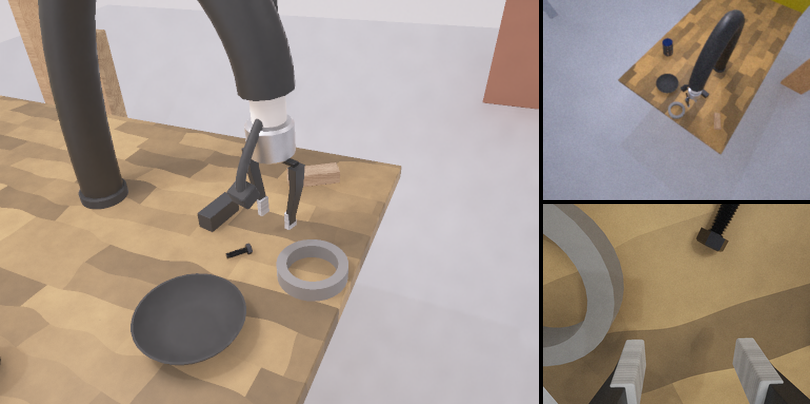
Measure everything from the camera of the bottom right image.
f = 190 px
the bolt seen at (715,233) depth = 10.5 centimeters.
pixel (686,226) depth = 11.4 centimeters.
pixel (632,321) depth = 14.1 centimeters.
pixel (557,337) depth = 12.9 centimeters.
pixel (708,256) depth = 12.2 centimeters.
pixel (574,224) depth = 9.1 centimeters.
